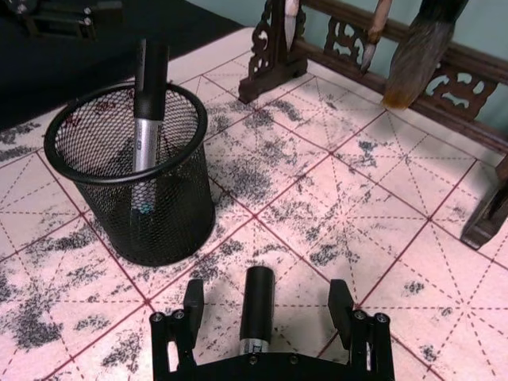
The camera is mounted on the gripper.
Operator: The black cylinder seen at <259, 282>: how long? Reply in plain English.
Robot: Roughly 4.4 centimetres at its longest.
Operator: I'd like to know the width of the black cylinder seen at <259, 282>. Reply in plain English.
Robot: I'd say 1.8 centimetres.
Operator: What's the depth of the black cylinder seen at <259, 282> in this frame? Reply in plain English.
Robot: It's roughly 19.8 centimetres from the lens.
Operator: Depth reading at the pen holder? Reply in plain English.
Robot: 21.2 centimetres, roughly.
Operator: Please give distance of the black cylinder seen at <259, 282> from the pen holder seen at <89, 140>. Reply in plain English.
Robot: Around 14.9 centimetres, point to point.
